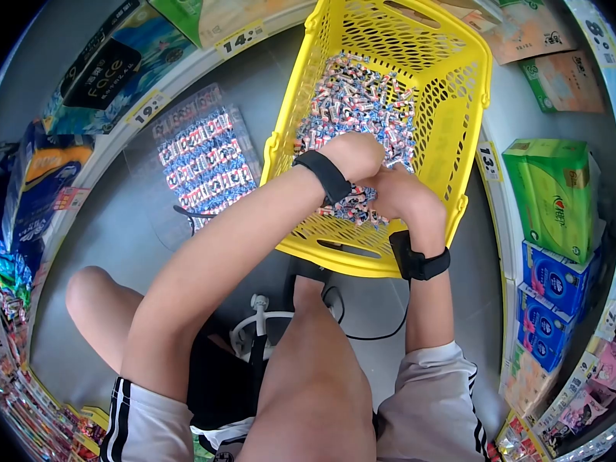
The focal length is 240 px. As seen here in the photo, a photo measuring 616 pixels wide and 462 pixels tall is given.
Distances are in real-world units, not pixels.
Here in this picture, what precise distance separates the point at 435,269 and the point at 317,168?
0.182m

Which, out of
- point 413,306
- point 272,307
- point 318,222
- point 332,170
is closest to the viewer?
point 332,170

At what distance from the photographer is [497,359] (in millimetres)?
787

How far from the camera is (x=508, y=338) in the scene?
59.7cm

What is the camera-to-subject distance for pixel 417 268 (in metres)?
0.266

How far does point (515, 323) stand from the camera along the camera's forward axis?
1.790 ft

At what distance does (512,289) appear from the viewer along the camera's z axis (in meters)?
0.510

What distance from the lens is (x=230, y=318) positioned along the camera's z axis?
64.6 centimetres

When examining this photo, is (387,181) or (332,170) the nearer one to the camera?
(332,170)

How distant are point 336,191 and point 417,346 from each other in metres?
0.255

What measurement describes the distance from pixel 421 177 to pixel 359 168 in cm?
25.7

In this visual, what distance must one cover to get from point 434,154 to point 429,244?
23.6 cm

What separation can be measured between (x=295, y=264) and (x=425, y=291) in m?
0.332

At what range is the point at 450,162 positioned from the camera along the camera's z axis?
0.341 meters

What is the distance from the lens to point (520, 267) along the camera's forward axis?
478 millimetres

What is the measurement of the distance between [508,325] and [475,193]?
51.3cm

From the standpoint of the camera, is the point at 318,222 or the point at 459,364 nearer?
the point at 459,364

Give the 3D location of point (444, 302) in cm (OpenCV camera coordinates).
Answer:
(18.2, 9.5, 26.8)

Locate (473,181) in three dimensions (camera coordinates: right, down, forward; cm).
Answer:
(48.1, -15.1, 56.0)

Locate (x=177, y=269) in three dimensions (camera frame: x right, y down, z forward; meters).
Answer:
(-0.106, 0.030, 0.169)

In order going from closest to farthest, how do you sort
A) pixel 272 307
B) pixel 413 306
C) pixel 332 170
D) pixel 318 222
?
pixel 332 170 → pixel 413 306 → pixel 318 222 → pixel 272 307

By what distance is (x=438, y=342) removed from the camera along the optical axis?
26.9 cm
